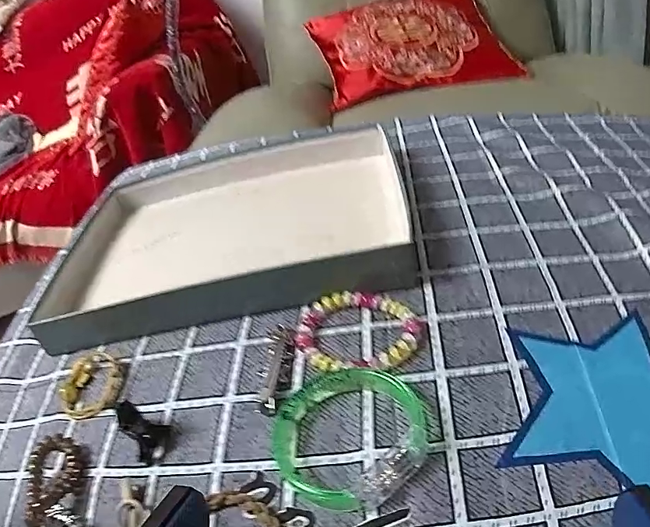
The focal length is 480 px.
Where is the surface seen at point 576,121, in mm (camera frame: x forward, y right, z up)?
(484, 278, 177)

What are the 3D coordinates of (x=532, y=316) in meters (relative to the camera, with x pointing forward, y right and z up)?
(0.261, 0.121, -0.029)

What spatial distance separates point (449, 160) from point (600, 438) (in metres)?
0.31

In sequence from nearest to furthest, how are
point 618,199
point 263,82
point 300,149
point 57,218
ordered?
1. point 618,199
2. point 300,149
3. point 57,218
4. point 263,82

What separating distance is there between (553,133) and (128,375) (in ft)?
1.51

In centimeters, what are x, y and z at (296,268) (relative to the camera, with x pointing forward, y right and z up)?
(28.9, -1.7, -0.3)

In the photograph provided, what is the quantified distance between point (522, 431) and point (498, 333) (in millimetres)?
67

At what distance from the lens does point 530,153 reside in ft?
1.40

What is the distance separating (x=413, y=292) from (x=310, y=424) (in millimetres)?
110

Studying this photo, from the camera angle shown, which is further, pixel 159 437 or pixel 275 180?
pixel 275 180

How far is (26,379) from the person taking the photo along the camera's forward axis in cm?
32.6

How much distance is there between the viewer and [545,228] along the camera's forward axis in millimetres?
328

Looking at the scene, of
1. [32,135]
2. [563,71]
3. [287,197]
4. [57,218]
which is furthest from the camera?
[32,135]

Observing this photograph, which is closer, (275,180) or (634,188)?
(634,188)

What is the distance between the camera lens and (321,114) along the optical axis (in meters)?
0.91

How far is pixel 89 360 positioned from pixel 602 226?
1.274ft

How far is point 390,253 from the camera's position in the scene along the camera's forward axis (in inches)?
11.19

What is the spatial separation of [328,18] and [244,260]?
0.97 metres

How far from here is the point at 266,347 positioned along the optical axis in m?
0.29

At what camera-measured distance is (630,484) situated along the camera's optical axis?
165 millimetres

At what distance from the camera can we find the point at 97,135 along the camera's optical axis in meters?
0.92

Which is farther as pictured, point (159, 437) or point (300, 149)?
point (300, 149)

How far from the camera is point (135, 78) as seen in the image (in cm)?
92.6
